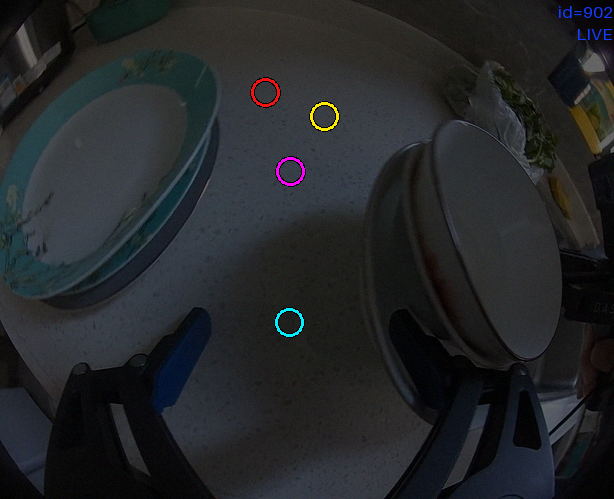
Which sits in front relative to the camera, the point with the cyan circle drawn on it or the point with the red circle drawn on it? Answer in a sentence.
Comparing the point with the cyan circle drawn on it and the point with the red circle drawn on it, the smaller distance from the camera belongs to the point with the cyan circle drawn on it.
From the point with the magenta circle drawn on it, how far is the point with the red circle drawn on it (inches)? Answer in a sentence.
Between the point with the magenta circle drawn on it and the point with the red circle drawn on it, the distance is 4.0 inches.
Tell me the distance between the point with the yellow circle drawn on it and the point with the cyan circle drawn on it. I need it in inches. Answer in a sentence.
The distance from the point with the yellow circle drawn on it to the point with the cyan circle drawn on it is 7.3 inches.
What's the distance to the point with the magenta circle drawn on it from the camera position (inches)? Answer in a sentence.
From the viewpoint of this photo, the point with the magenta circle drawn on it is 6.9 inches away.
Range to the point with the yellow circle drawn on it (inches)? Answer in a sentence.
From the viewpoint of this photo, the point with the yellow circle drawn on it is 7.9 inches away.
